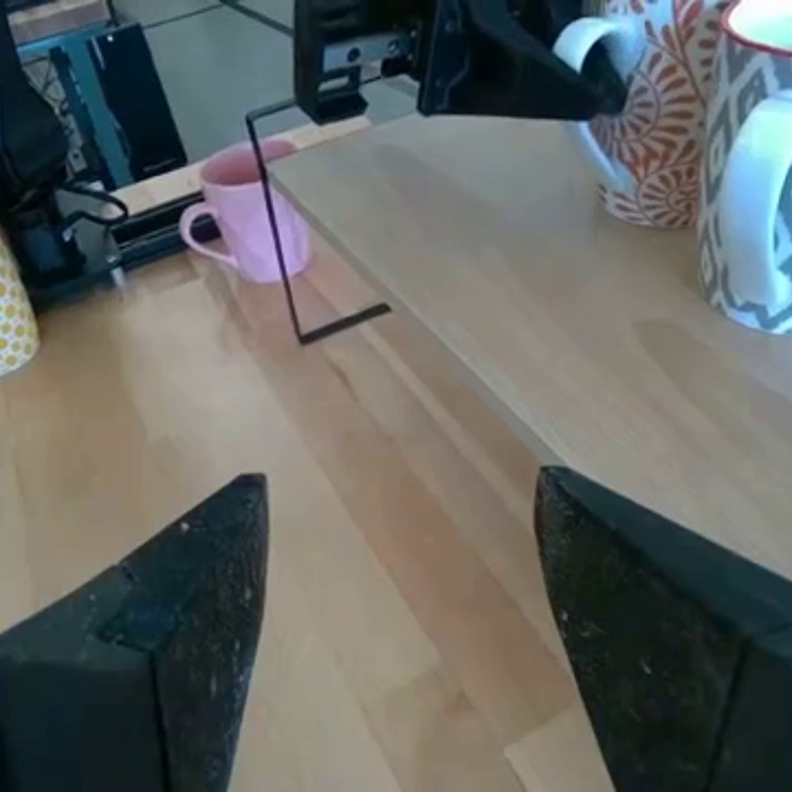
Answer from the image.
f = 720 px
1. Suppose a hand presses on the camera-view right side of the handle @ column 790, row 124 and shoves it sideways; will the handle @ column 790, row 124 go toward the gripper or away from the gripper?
Toward the gripper.
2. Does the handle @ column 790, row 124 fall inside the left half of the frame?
No.
